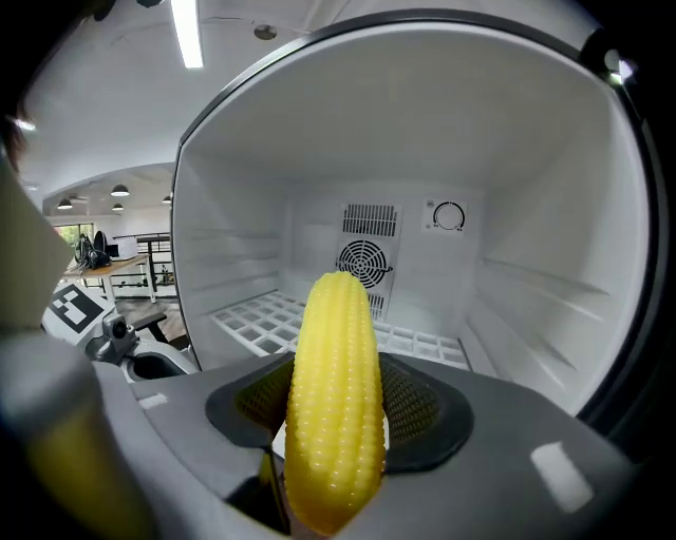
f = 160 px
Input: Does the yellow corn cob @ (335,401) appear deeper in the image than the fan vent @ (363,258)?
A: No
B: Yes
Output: A
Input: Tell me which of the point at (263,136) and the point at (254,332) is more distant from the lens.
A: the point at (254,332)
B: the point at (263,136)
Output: A
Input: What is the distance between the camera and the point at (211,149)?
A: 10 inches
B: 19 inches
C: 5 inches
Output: C
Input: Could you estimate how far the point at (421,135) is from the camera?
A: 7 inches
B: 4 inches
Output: B
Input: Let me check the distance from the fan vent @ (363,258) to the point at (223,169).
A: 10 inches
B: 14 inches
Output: A
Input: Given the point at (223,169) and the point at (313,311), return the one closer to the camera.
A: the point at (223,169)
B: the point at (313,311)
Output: B
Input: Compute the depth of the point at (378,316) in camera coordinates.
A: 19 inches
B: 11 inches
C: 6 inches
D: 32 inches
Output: B
